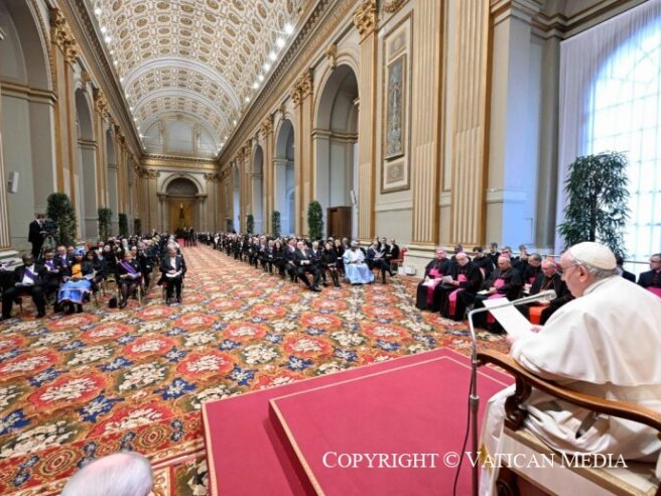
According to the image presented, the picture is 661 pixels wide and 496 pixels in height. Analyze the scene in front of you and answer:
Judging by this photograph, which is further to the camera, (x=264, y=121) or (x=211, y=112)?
(x=211, y=112)

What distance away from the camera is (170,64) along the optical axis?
73.3 feet

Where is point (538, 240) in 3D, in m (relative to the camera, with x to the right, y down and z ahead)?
(4.64, -0.17, 7.59)

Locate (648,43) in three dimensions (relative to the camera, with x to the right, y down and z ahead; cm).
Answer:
(568, -365, 611)

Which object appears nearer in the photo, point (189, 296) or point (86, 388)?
point (86, 388)

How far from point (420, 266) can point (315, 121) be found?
27.8 feet

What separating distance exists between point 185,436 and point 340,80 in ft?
44.0

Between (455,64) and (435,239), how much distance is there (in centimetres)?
391

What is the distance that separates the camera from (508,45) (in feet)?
21.8

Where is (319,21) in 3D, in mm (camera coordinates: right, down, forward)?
(-407, -8564, 12759)

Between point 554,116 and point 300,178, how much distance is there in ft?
33.7

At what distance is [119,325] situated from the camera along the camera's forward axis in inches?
182

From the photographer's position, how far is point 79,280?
5490 mm

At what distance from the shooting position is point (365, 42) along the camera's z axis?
1033cm

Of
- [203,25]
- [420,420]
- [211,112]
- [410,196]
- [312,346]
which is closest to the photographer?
[420,420]

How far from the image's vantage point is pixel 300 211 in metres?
15.9

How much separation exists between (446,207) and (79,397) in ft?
24.7

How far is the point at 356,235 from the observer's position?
1334 cm

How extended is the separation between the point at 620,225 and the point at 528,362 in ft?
19.6

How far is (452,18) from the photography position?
7.64 meters

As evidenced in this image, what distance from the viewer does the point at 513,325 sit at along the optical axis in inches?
69.4

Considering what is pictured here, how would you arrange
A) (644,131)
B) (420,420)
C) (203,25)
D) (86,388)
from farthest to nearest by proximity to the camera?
(203,25), (644,131), (86,388), (420,420)
